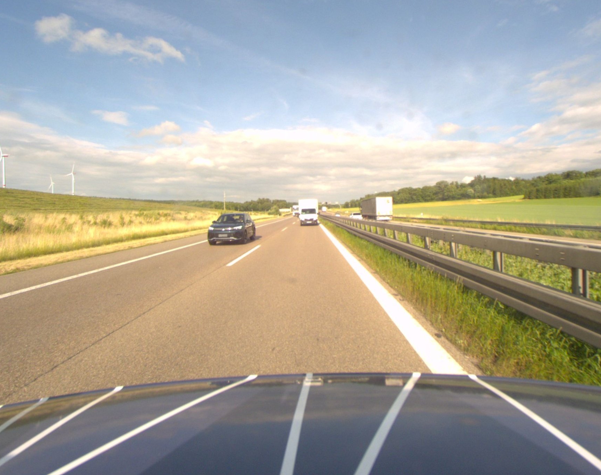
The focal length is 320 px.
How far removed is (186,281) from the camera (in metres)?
8.22

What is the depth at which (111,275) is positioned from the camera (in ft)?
31.8

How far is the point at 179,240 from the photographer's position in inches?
868

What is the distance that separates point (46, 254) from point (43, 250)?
0.79 feet

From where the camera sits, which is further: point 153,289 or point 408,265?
point 153,289

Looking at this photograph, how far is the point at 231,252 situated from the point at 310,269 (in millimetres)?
5829

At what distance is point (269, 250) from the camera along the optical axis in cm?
1412

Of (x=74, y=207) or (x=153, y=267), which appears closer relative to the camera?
(x=153, y=267)

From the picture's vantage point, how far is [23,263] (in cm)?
1332

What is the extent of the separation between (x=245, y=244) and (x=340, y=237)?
580 cm

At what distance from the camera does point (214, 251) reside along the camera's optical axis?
48.5 ft

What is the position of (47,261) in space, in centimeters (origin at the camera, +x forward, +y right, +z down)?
(1384, -1063, 98)

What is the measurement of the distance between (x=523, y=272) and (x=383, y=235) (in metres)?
7.91

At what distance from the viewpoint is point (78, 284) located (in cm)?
844

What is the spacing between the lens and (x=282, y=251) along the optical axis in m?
13.6

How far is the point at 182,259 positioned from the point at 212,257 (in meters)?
1.09

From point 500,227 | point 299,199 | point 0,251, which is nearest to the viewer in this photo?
point 0,251

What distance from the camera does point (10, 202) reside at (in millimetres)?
48744

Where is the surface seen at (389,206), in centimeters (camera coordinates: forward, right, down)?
(4683, 1339, -466)

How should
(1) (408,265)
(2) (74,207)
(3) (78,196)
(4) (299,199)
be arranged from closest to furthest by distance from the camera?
(1) (408,265)
(4) (299,199)
(2) (74,207)
(3) (78,196)

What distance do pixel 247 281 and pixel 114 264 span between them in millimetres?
6641

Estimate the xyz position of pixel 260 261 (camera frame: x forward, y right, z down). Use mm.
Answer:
(11245, -1374, 798)

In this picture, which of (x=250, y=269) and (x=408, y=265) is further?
(x=250, y=269)
